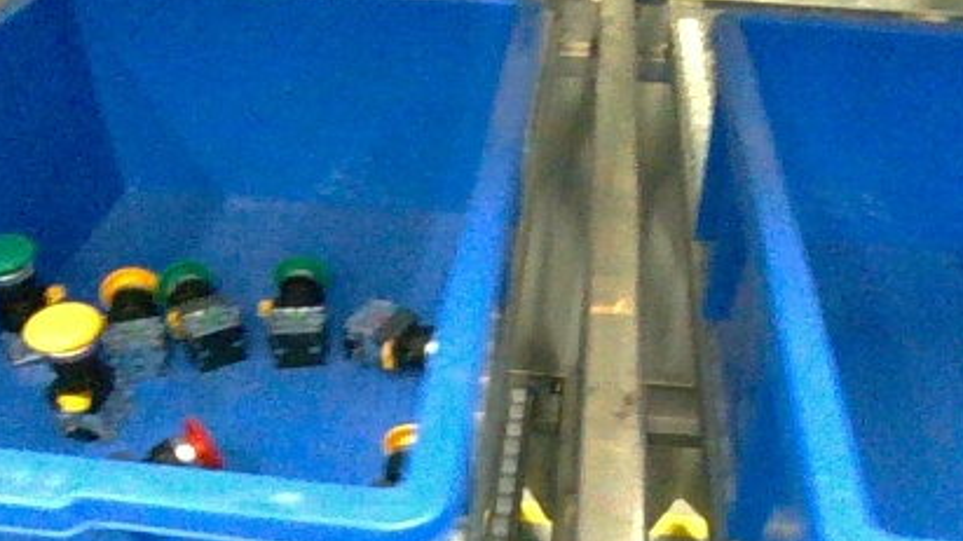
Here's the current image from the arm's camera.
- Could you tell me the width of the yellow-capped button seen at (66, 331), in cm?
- ~4.6 cm
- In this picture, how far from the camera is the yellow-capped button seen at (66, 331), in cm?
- ~51.7 cm
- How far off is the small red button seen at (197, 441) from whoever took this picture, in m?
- ~0.512 m
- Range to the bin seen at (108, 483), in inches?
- ~11.7 in
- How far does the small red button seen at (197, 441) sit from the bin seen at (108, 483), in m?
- ~0.219 m
